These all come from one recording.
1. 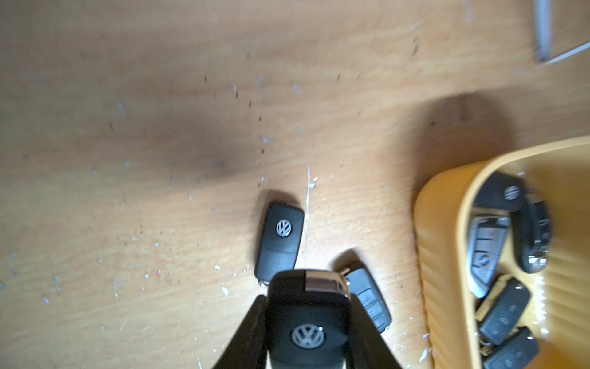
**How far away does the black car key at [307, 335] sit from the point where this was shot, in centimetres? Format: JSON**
{"result_cm": 7.1}

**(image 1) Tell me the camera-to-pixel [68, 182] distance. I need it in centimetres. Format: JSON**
{"result_cm": 15.8}

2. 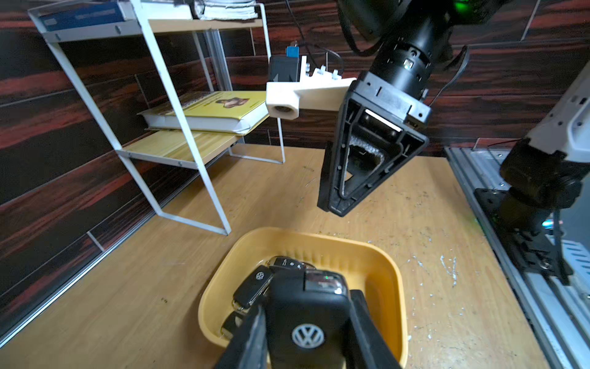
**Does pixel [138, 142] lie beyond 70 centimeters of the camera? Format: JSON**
{"result": false}

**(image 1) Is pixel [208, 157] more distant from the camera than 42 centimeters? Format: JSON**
{"result": false}

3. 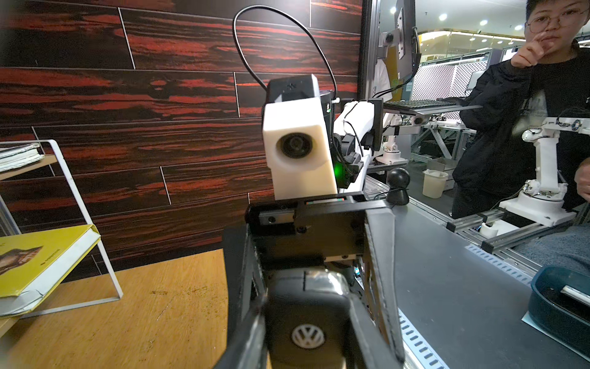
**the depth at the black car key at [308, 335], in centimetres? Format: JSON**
{"result_cm": 7.1}

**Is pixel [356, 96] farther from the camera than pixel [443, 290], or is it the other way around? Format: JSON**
{"result": "pixel [356, 96]"}

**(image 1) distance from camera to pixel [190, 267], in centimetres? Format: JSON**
{"result_cm": 17.3}

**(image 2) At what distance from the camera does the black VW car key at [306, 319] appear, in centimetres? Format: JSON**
{"result_cm": 7.3}

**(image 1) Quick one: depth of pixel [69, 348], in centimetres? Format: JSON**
{"result_cm": 16.2}

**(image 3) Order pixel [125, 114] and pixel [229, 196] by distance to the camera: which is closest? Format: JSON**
{"result": "pixel [125, 114]"}

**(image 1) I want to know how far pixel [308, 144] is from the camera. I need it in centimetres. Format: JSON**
{"result_cm": 18.5}

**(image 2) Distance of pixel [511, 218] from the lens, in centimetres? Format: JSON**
{"result_cm": 37.7}

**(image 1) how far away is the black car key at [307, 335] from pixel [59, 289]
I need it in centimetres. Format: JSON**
{"result_cm": 21.2}

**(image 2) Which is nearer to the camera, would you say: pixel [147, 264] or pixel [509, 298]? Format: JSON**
{"result": "pixel [509, 298]"}

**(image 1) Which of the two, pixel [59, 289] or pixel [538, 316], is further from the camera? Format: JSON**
{"result": "pixel [538, 316]"}

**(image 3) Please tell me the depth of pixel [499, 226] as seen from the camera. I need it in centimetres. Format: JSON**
{"result_cm": 71.5}

